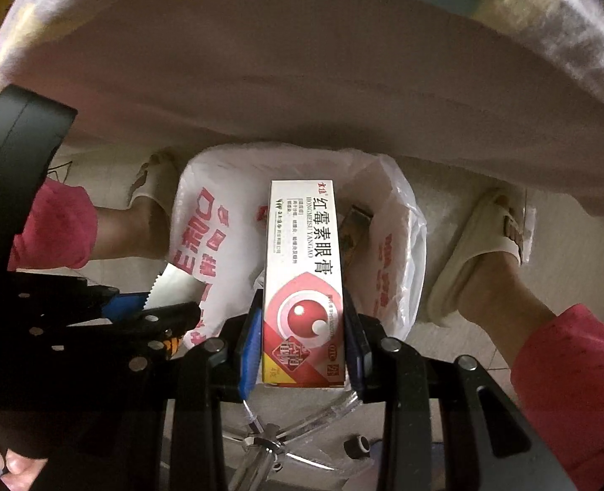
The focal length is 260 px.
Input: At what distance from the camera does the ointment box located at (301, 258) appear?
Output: 11.1 centimeters, roughly.
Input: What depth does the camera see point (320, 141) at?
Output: It's about 20.3 centimeters away.
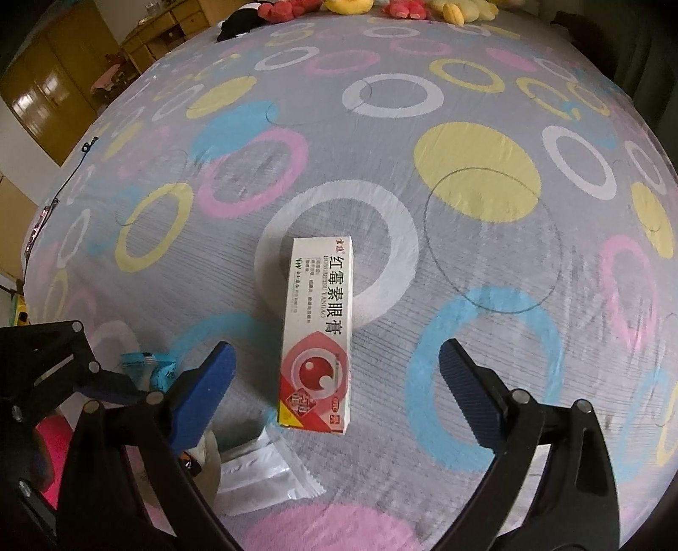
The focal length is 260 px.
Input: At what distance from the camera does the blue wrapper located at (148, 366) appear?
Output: 13.4 centimeters, roughly.
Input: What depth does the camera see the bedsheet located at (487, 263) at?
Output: It's about 14.4 centimeters away.
